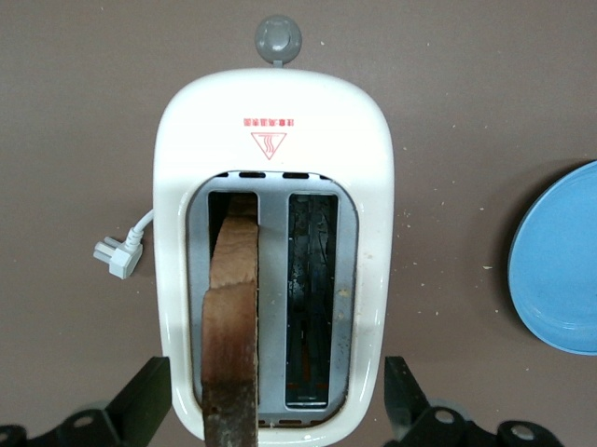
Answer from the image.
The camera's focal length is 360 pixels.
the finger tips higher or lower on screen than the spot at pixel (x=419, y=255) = lower
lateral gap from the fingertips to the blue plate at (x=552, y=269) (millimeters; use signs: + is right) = 260
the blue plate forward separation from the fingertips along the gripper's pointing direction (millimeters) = 194
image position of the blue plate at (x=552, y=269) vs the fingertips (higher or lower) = higher
